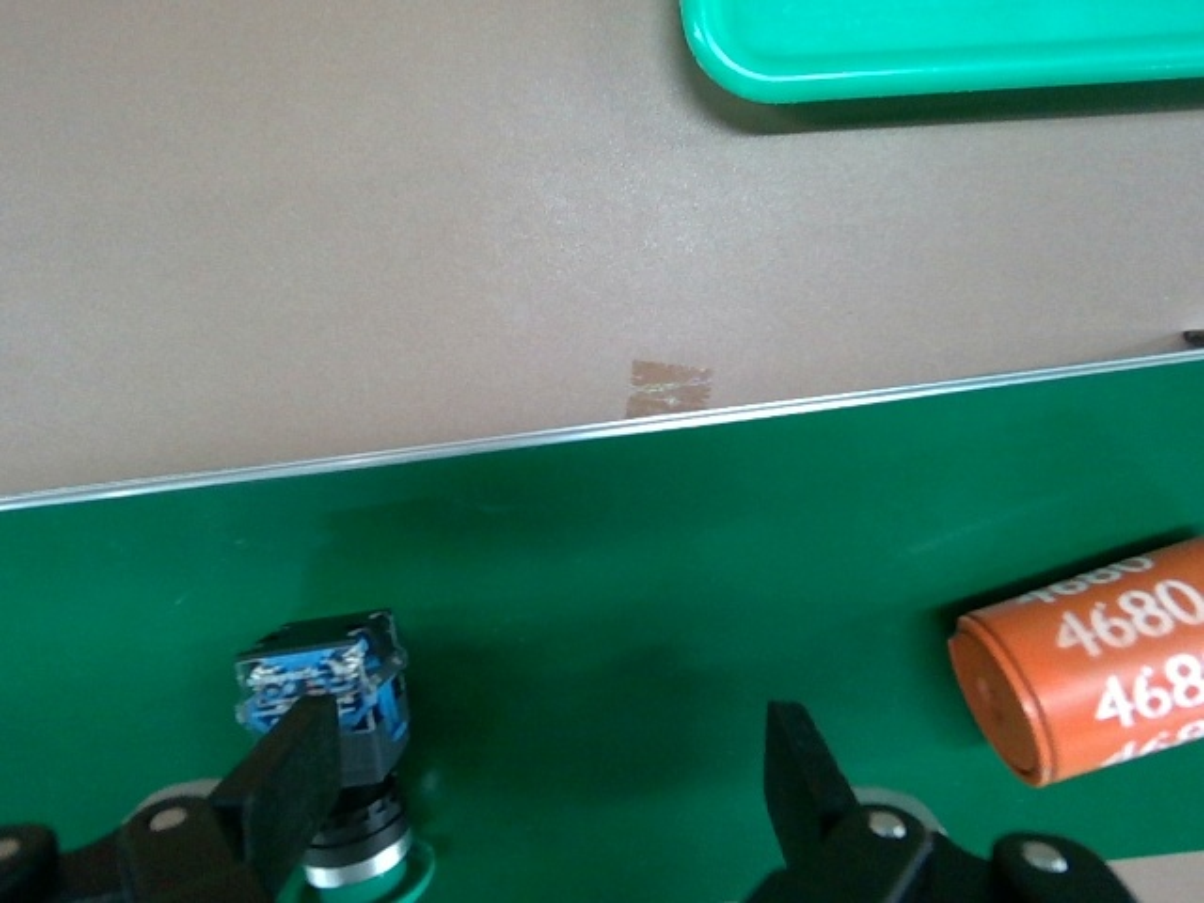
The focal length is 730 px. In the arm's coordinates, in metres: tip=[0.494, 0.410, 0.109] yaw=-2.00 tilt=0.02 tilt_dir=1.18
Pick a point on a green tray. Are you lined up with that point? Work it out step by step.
Green tray: pixel (776, 51)
Spot straight below the gripper: (570, 644)
Offset right in the image ~ 0.070 m
Offset up in the image ~ 0.186 m
Image right, in the arm's axes = (cos(yaw), sin(yaw)) = (cos(-2.00), sin(-2.00)) = (-0.416, -0.909)
Image up, in the arm's axes = (-sin(yaw), cos(yaw)) = (0.909, -0.416)
Move = offset right * image right + offset up * image up = 0.070 * (-0.416, -0.909) + 0.186 * (0.909, -0.416) = (0.140, -0.141) m
Target = tip + move = (0.494, 0.410) + (0.140, -0.141) = (0.634, 0.269) m
Distance to move = sqrt(0.140**2 + (-0.141)**2) = 0.199 m
Lined up (within 0.02 m)? 0.199 >= 0.02, so no
